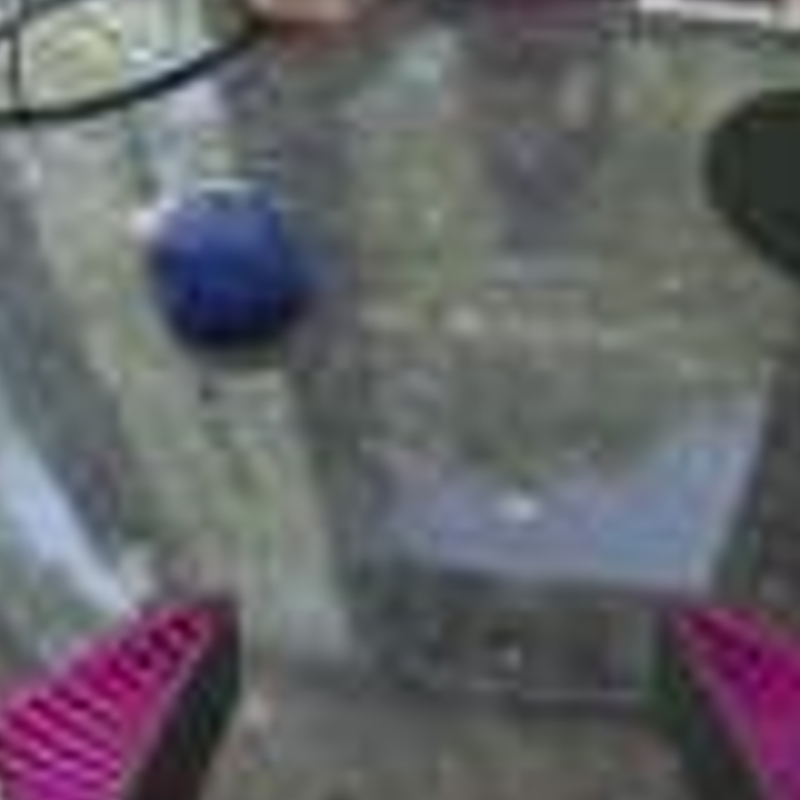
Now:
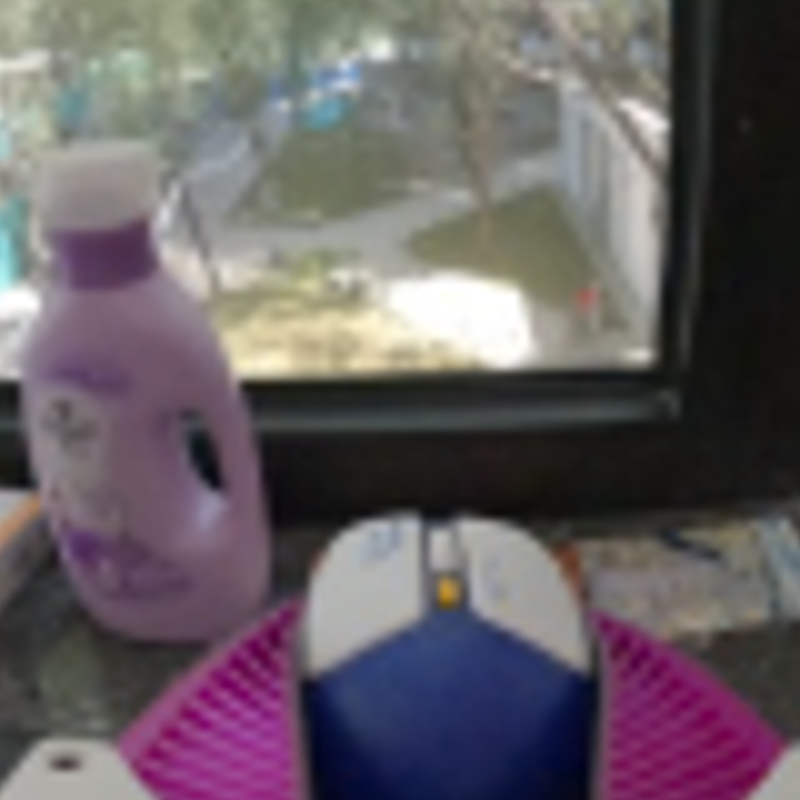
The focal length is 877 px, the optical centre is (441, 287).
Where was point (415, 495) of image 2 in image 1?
out of view
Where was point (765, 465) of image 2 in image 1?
out of view
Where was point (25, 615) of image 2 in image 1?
out of view
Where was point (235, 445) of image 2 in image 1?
out of view
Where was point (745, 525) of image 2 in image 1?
out of view
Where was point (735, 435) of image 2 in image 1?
out of view
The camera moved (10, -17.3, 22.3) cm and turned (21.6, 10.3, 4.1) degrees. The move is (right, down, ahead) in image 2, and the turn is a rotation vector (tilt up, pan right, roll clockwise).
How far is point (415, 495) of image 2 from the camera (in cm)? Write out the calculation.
Same point in image 1: out of view, so can't triangulate
Depth by eye ≈ 55.1 cm
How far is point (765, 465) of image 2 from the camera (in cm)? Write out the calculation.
Same point in image 1: out of view, so can't triangulate
Depth by eye ≈ 55.2 cm
